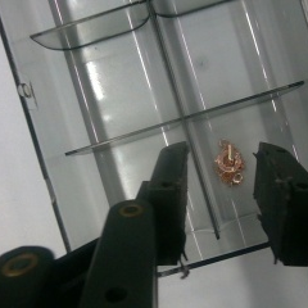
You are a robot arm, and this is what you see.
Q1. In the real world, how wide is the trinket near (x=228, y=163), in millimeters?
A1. 15

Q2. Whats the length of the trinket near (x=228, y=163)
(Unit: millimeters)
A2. 23

